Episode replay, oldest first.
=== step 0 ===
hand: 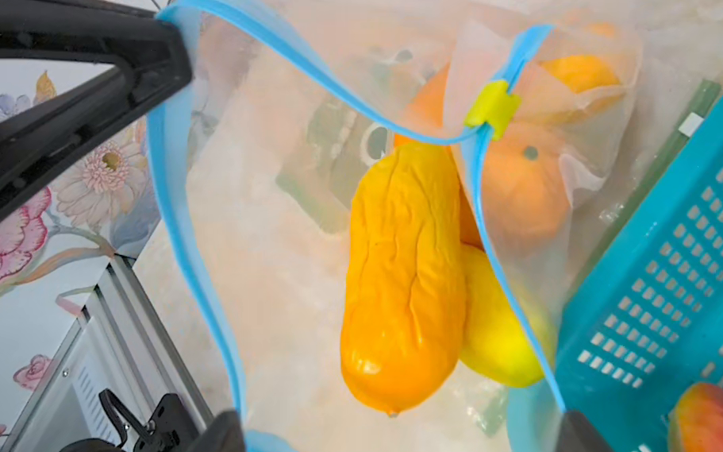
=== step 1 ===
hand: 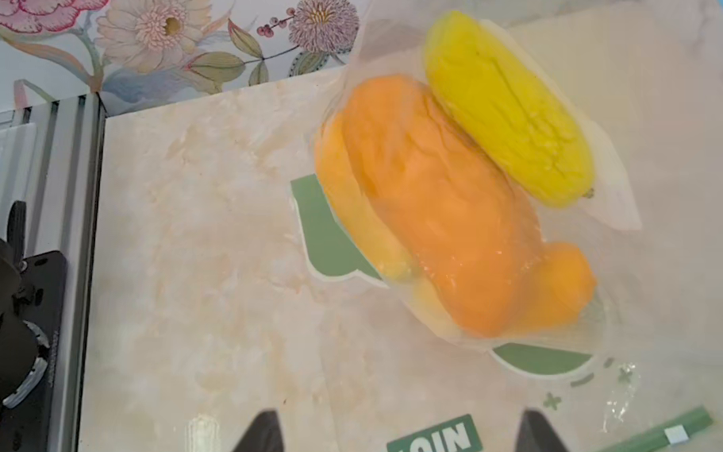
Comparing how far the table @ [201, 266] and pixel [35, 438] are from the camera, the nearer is pixel [35, 438].
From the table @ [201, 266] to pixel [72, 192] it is 17.1 centimetres.
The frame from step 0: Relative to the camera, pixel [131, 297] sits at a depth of 62.2 centimetres.
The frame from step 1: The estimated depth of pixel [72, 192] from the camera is 56.8 centimetres.
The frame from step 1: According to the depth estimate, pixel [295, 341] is 46.1 centimetres from the camera.
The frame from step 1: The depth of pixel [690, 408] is 40.3 centimetres.
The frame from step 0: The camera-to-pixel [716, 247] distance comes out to 24.6 centimetres.
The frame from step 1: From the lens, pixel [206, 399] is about 44.3 centimetres away.
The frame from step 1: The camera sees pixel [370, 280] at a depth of 48.4 centimetres.
